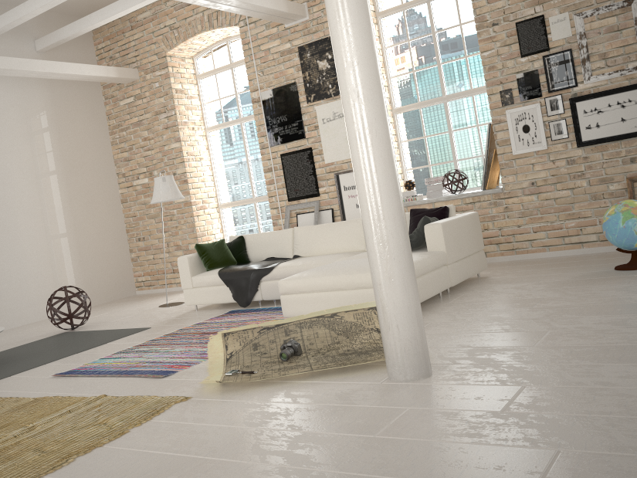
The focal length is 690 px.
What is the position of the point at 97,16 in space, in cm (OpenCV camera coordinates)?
(-312, -317, 941)

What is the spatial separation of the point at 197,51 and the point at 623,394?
29.8 ft

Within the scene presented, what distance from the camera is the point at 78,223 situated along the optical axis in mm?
10529

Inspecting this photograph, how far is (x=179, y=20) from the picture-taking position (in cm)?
1026

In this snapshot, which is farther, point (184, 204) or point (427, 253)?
point (184, 204)

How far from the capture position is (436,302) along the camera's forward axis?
626cm

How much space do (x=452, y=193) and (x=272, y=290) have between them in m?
2.72

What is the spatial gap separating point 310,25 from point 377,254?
6.11 m

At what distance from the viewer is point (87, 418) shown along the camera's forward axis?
157 inches

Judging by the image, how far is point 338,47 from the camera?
380 centimetres

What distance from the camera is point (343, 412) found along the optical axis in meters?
3.47

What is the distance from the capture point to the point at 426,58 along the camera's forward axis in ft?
30.2

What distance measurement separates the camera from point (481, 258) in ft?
23.8

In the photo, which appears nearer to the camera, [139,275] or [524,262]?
[524,262]

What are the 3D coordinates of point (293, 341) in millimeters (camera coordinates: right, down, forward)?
(-182, 717, 4850)

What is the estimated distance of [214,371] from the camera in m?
4.78

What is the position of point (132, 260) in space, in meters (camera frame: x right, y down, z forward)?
(-3.15, 0.37, 11.41)

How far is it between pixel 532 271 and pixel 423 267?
176 cm

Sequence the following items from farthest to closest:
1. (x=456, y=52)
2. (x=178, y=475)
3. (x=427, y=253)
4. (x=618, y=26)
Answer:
(x=456, y=52), (x=618, y=26), (x=427, y=253), (x=178, y=475)

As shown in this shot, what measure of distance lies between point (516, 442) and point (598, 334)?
1.76m

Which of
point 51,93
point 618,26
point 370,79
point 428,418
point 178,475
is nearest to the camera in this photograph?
point 178,475

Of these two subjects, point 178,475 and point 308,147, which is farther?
point 308,147

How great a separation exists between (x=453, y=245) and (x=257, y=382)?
2971mm
